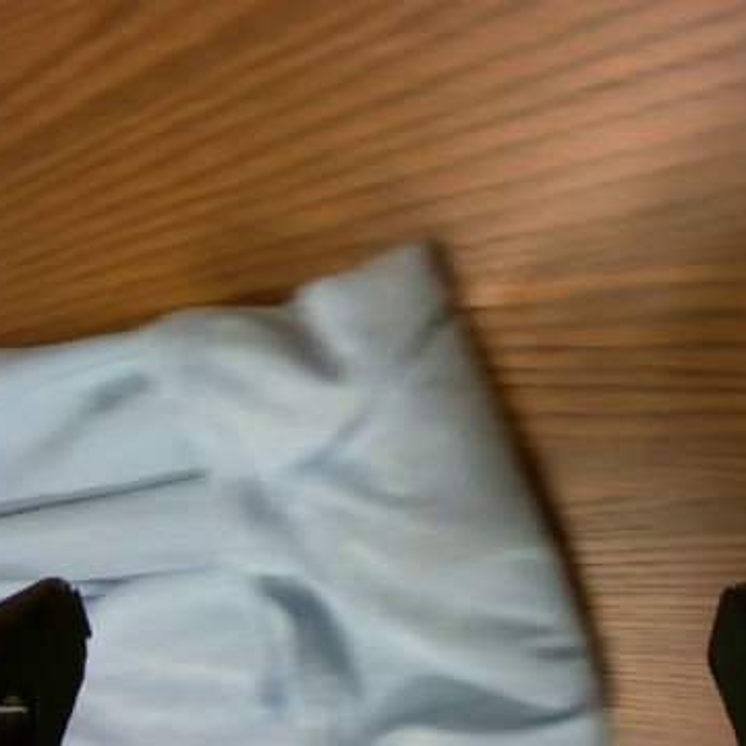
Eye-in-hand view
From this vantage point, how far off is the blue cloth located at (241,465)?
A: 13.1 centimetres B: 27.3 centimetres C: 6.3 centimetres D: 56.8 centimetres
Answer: B
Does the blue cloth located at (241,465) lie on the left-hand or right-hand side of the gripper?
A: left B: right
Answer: A
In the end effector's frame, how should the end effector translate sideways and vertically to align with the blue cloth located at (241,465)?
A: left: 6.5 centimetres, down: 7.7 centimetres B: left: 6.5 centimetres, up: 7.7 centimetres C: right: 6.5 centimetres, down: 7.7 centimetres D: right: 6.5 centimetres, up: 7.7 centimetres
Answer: A
